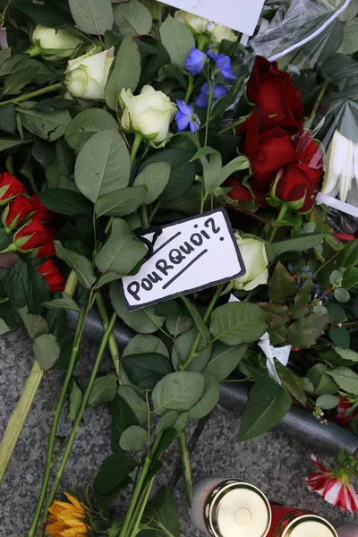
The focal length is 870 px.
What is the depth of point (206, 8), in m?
0.861
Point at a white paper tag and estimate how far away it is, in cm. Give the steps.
Position in the image: (185, 260)
Endpoints: (123, 297), (233, 232)
Apparent span = √((233 - 123)² + (297 - 232)²) = 128 px
Actual span ≈ 11.7 cm
Distance from the camera = focal length × actual span / apparent span = 870 × 11.7 / 128 = 79.5 cm
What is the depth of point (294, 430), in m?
0.942
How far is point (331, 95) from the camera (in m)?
0.895
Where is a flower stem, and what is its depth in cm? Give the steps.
Position in the image: (80, 413)
Endpoints: (44, 521), (115, 313)
Apparent span = √((115 - 44)² + (521 - 313)²) = 220 px
Actual span ≈ 20.3 cm
Distance from the camera = focal length × actual span / apparent span = 870 × 20.3 / 220 = 80.3 cm
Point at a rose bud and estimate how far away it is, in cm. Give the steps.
Position in the image: (276, 95)
Endpoints: (255, 59), (300, 130)
Apparent span = √((300 - 255)² + (130 - 59)²) = 84 px
Actual span ≈ 7.9 cm
Distance from the camera = focal length × actual span / apparent span = 870 × 7.9 / 84 = 81.8 cm
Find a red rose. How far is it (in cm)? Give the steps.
Position in the image: (267, 149)
Endpoints: (259, 110), (267, 188)
Apparent span = √((267 - 259)² + (188 - 110)²) = 78 px
Actual span ≈ 7.3 cm
Distance from the camera = focal length × actual span / apparent span = 870 × 7.3 / 78 = 81.4 cm
